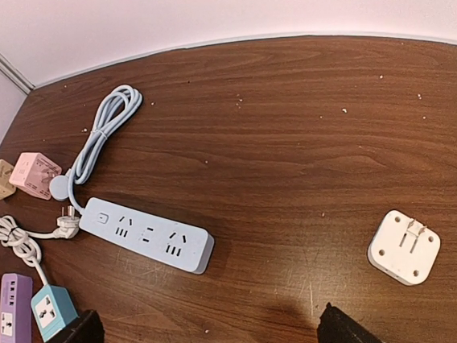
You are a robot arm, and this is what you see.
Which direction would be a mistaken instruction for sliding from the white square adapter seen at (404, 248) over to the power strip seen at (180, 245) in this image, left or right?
right

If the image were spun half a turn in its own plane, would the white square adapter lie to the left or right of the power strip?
left

